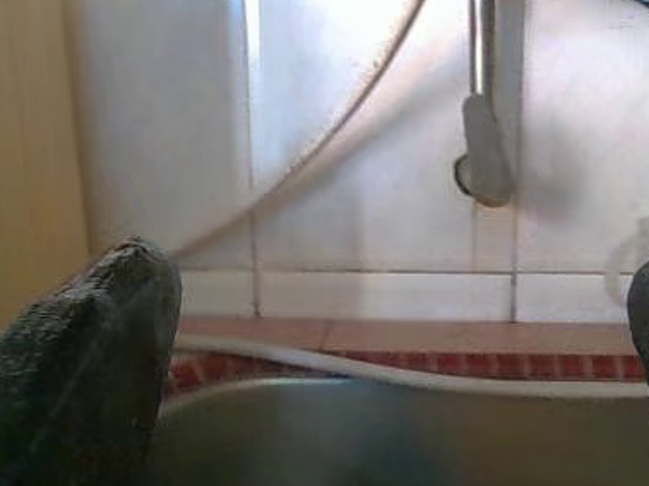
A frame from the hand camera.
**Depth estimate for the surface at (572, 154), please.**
The camera is 0.463 m from the surface at (572, 154).

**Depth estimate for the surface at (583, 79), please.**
The camera is 0.452 m from the surface at (583, 79).

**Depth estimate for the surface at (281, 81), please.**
The camera is 0.477 m from the surface at (281, 81).

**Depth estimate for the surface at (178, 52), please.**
The camera is 0.482 m from the surface at (178, 52).

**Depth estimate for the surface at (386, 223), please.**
The camera is 0.488 m from the surface at (386, 223).

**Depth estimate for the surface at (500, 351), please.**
The camera is 0.445 m from the surface at (500, 351).

